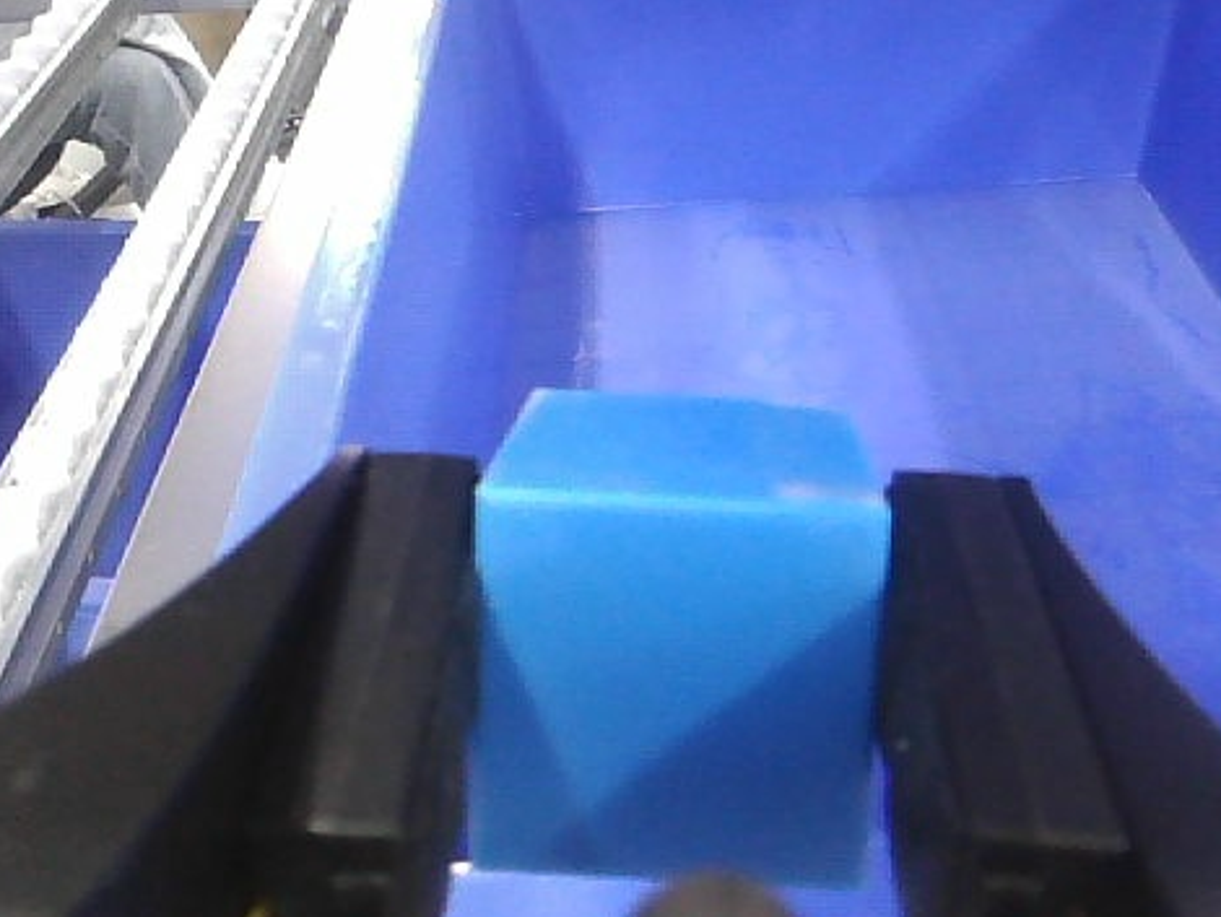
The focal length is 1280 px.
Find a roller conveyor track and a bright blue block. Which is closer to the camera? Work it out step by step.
Roller conveyor track: pixel (138, 281), depth ≈ 62.6 cm
Bright blue block: pixel (676, 616), depth ≈ 10.3 cm
Comparison: 10.3 < 62.6
Closer: bright blue block
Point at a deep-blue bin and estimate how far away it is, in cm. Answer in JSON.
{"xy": [941, 331], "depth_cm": 55.3}
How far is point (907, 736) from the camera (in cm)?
9.3
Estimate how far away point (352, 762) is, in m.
0.08
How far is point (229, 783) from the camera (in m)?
0.07
